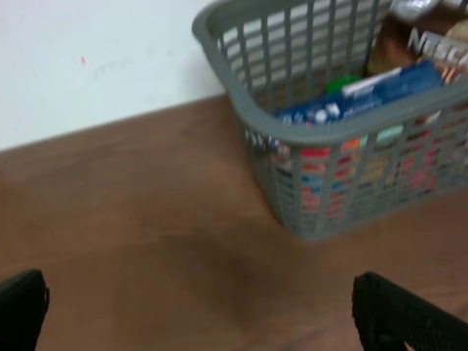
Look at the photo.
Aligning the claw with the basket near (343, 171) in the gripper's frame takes 145 mm to the right and 62 mm down.
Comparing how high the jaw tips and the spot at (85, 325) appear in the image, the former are higher.
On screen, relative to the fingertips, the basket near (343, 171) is higher.
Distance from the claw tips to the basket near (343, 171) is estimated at 267 mm.
